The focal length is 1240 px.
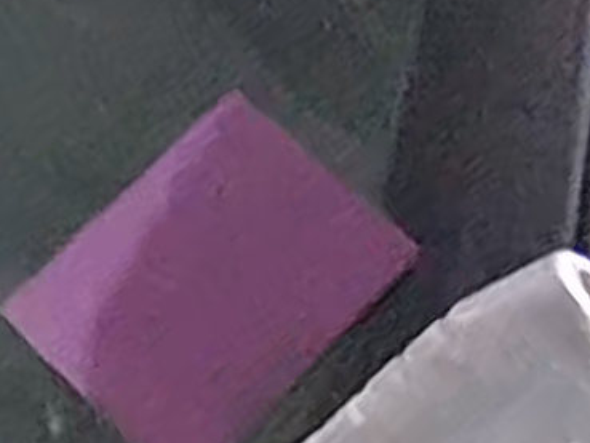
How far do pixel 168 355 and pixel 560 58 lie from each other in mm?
223

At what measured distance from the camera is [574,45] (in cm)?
56.7

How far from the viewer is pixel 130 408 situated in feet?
1.658

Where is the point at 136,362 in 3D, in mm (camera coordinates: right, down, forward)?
(-65, 58, 511)

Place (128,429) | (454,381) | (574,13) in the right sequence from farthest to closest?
1. (574,13)
2. (128,429)
3. (454,381)

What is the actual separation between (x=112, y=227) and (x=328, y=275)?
9.8 centimetres

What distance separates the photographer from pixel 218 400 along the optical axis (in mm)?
507

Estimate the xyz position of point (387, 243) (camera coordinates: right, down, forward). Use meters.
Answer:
(0.038, 0.009, 0.507)

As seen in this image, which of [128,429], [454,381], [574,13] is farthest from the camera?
[574,13]

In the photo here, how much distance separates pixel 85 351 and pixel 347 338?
0.110 m

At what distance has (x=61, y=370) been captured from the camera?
0.516 metres

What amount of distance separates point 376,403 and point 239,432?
0.755ft

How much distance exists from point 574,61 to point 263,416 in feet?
0.703

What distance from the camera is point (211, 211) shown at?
20.58 inches

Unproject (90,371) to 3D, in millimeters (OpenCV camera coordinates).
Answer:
(-85, 62, 512)

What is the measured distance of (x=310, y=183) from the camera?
1.702 feet

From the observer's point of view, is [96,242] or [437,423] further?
[96,242]

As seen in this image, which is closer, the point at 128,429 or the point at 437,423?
the point at 437,423

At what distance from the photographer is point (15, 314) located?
20.74 inches

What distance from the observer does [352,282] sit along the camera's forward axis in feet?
1.664

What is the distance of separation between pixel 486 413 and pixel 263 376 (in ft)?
0.787

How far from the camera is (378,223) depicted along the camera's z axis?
51.0 cm

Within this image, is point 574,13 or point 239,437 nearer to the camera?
point 239,437
